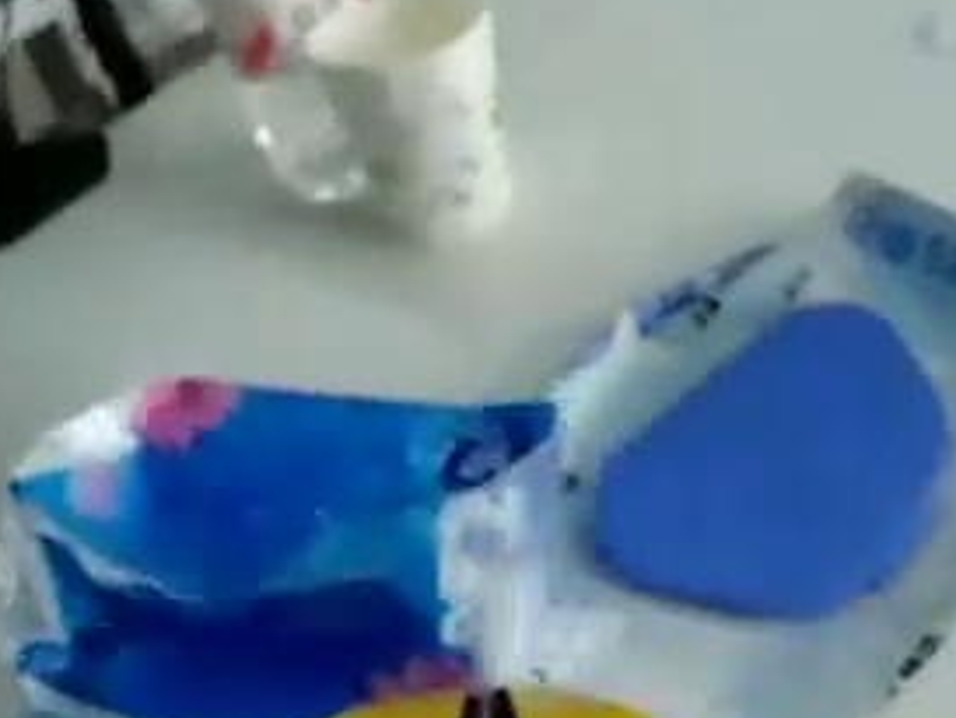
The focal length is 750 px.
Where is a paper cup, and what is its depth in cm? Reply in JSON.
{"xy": [407, 57], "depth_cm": 23.2}
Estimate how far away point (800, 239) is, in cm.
22.1
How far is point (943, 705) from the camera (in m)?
0.13
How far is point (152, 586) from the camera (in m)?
0.15
